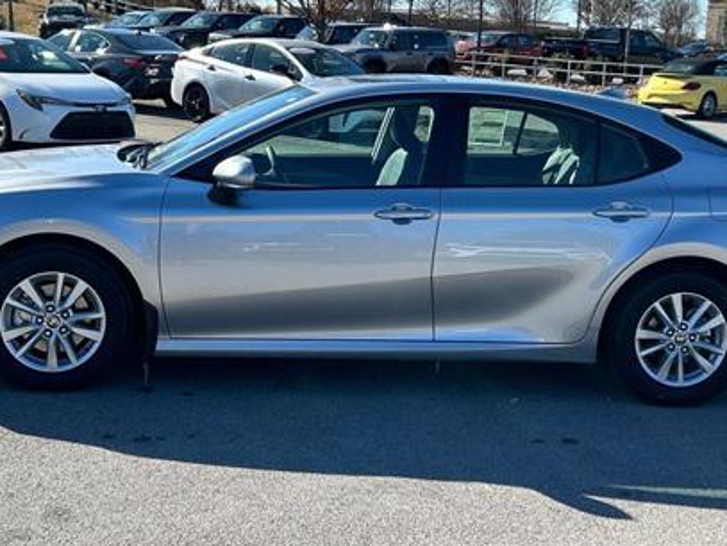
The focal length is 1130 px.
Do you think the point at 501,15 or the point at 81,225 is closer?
the point at 81,225

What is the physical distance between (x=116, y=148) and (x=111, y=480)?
2.25 meters

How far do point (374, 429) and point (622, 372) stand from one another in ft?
4.18

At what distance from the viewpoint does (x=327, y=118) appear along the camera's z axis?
5.39m

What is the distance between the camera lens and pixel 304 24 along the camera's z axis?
3447cm

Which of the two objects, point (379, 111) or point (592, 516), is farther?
point (379, 111)

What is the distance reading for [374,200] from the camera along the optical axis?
5.22 meters

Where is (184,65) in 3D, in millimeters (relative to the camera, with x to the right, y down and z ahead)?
(-3143, -3662, 19743)

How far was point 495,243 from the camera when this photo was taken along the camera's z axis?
17.1 feet

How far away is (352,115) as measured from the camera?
17.7 feet

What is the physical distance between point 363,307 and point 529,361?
88cm

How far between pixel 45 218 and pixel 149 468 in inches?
52.0

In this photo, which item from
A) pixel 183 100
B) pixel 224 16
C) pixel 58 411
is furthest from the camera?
pixel 224 16

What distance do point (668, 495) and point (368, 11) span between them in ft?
136

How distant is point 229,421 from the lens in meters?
5.06

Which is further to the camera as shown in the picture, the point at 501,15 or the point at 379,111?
the point at 501,15

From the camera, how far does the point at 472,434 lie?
502 cm

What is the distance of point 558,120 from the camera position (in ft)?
17.9

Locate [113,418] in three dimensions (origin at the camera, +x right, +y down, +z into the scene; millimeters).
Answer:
(-1106, 643, 5029)

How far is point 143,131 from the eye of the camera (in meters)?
17.4

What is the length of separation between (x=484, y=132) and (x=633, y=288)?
40.3 inches

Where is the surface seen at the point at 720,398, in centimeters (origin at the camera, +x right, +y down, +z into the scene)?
(179, 63, 568)

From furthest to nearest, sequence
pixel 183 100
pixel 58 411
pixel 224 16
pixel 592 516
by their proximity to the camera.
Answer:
pixel 224 16
pixel 183 100
pixel 58 411
pixel 592 516
